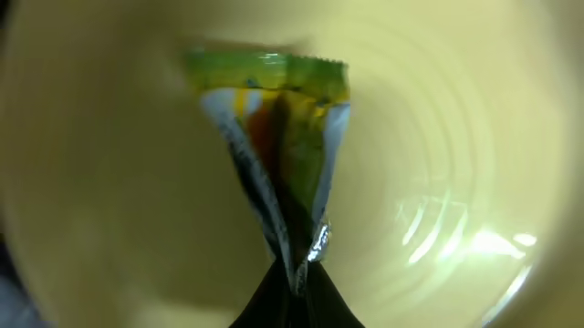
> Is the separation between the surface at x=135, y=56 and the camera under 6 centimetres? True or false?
False
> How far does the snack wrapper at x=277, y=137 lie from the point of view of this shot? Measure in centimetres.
Roughly 9 centimetres
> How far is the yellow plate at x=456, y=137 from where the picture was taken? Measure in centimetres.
Roughly 9 centimetres
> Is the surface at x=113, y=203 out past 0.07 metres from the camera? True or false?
True
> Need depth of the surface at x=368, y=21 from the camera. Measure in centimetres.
Roughly 9 centimetres
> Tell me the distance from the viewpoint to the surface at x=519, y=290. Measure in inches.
Roughly 4 inches
